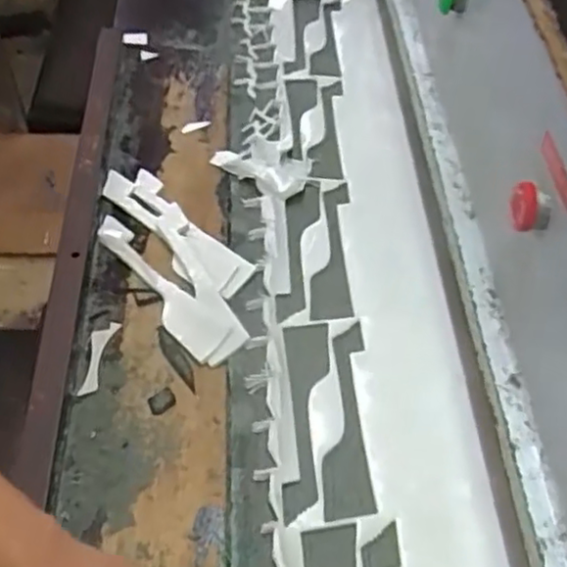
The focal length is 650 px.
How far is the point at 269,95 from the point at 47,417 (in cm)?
56.4

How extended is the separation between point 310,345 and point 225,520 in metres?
0.21

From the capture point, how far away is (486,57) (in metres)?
1.11

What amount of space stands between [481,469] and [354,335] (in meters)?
0.19

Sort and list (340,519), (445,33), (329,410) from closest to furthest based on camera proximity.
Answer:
(340,519), (329,410), (445,33)

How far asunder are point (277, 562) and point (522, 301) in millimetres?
316

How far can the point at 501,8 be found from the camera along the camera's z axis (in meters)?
1.00

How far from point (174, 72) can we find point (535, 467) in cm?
75.4

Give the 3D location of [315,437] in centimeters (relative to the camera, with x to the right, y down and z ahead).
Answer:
(3.2, 14.9, 61.6)

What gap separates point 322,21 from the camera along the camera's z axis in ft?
3.65

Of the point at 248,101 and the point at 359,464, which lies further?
the point at 248,101

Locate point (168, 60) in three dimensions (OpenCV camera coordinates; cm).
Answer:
(-16.1, -31.7, 100.7)

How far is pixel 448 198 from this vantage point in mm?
697

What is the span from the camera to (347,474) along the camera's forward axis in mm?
580

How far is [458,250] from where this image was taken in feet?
2.13

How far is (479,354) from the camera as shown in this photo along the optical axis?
580mm

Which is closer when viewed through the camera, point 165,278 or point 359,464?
point 359,464

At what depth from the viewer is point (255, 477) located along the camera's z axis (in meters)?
0.57

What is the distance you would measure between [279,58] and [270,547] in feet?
2.45

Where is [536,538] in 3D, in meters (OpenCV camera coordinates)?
(0.191, 0.192, 0.461)

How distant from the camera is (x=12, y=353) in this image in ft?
6.32

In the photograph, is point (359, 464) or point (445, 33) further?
point (445, 33)

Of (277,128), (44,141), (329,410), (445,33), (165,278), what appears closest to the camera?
(329,410)
